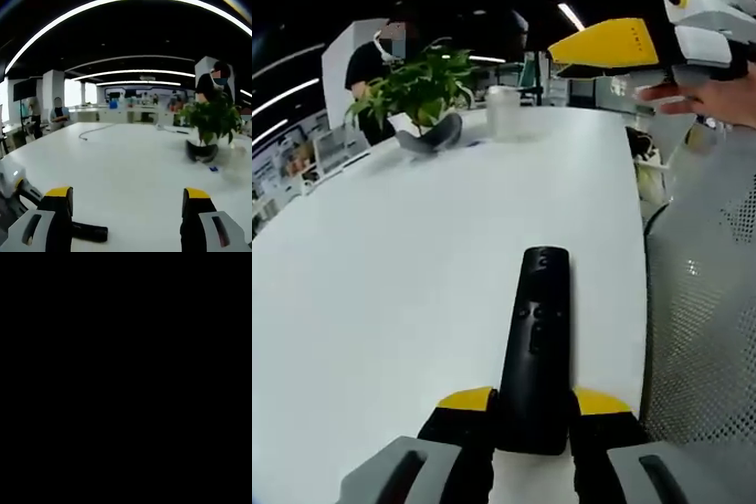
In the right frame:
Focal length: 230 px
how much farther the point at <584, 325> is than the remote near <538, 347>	31 mm.
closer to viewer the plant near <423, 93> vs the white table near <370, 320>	The white table.
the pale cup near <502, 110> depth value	473 mm.
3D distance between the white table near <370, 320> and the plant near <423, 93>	551 mm.
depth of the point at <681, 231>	154 mm.
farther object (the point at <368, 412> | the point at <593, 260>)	The point at <593, 260>.
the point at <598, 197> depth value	277 mm.
